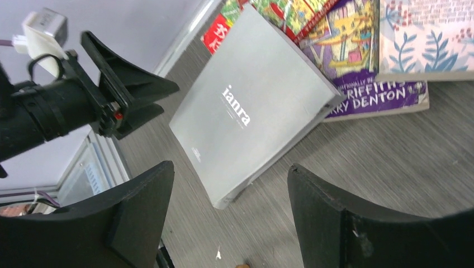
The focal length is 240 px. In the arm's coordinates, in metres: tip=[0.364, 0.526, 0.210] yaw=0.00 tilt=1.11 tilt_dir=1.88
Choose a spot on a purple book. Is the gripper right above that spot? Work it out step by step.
Purple book: at (341, 53)
Spot straight below the gripper: (308, 170)
Gap right in the picture ~ 0.052 m
Gap up in the picture ~ 0.131 m
Picture right, in the arm's axes = (cos(yaw), sin(yaw)) = (cos(0.00), sin(0.00)) = (1.000, 0.000)
Picture up, in the arm's axes = (-sin(yaw), cos(yaw)) = (0.000, 1.000)
Move = gap right * picture right + gap up * picture up = 0.052 * (1.000, 0.000) + 0.131 * (0.000, 1.000) = (0.052, 0.131) m
Goal = tip + move = (0.364, 0.526) + (0.052, 0.131) = (0.416, 0.657) m
Length of the move = sqrt(0.052**2 + 0.131**2) = 0.141 m
Lined up (within 0.02 m)? 0.141 >= 0.02, so no
